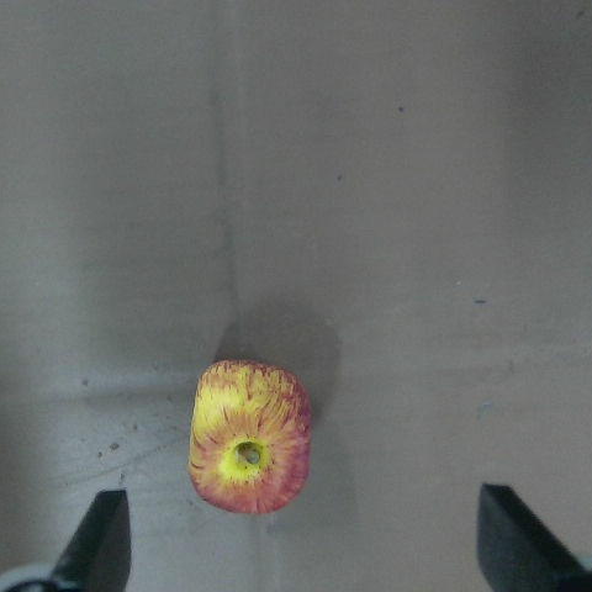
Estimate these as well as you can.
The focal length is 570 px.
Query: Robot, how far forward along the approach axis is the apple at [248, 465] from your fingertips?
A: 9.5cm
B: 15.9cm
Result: A: 9.5cm
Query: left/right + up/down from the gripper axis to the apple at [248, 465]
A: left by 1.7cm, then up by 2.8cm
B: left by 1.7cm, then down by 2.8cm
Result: B: left by 1.7cm, then down by 2.8cm
